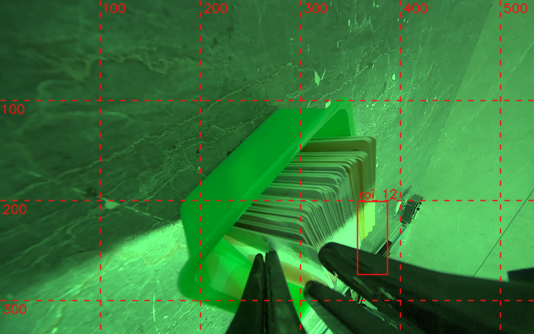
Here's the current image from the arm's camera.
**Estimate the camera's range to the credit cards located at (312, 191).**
0.079 m

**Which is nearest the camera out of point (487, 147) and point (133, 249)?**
point (133, 249)

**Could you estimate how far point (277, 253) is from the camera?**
0.091 m

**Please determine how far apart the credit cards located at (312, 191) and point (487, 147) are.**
0.641 m

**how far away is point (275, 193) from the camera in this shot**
0.086 m

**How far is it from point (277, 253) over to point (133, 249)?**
0.067 m

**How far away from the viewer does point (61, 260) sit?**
0.071 m

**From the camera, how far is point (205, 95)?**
0.084 m

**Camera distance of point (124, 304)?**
0.092 m

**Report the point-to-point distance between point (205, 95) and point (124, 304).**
0.103 m

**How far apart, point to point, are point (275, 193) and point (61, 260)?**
0.086 m

